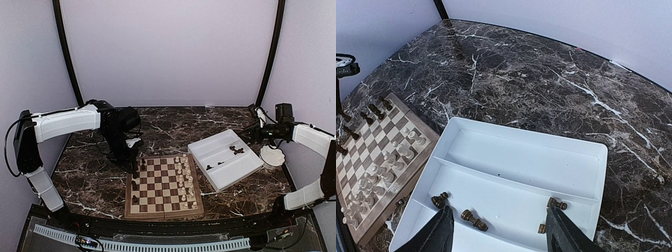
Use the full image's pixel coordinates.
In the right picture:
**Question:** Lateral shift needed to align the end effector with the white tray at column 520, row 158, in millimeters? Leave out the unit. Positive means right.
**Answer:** +32

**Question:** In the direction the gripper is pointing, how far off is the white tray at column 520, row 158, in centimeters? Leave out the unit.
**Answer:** 17.2

